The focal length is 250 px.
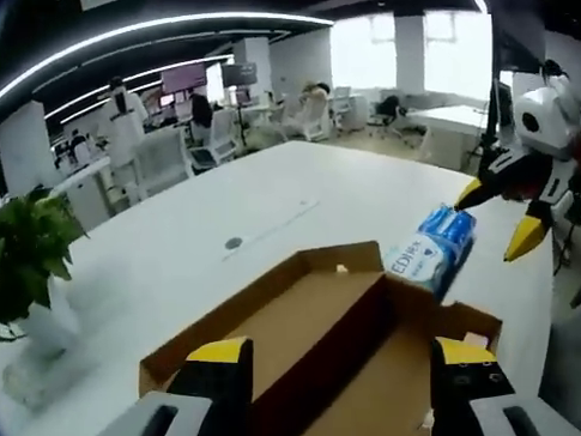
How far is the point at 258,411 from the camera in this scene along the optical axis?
0.589 ft

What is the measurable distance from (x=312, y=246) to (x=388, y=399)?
0.320 meters

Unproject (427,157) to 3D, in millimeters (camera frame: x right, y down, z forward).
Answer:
(1414, -669, 2363)

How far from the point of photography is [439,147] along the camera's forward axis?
7.332 feet

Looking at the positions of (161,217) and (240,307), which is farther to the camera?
(161,217)

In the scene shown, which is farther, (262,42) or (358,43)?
(262,42)

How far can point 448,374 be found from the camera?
6.5cm

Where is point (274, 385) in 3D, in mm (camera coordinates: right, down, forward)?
(-20, 146, 191)

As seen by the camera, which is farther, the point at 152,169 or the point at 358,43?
the point at 358,43

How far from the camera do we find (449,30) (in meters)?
3.039

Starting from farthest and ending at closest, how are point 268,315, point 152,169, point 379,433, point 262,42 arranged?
point 262,42 → point 152,169 → point 268,315 → point 379,433

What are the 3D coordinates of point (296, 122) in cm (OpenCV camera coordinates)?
(4.4, -121.0, 309.1)

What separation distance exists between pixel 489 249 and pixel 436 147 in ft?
7.547

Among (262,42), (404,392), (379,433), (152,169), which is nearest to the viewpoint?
(379,433)

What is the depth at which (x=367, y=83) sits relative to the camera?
479.0 cm

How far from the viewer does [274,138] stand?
3380mm

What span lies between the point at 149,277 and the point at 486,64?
5.201 m

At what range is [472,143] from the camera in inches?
82.24

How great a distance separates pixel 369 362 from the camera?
0.261 metres

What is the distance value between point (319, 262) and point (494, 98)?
932mm

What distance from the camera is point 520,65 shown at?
3.013 ft

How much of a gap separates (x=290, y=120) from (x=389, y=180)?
9.021 feet

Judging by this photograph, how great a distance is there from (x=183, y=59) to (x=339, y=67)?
4127mm
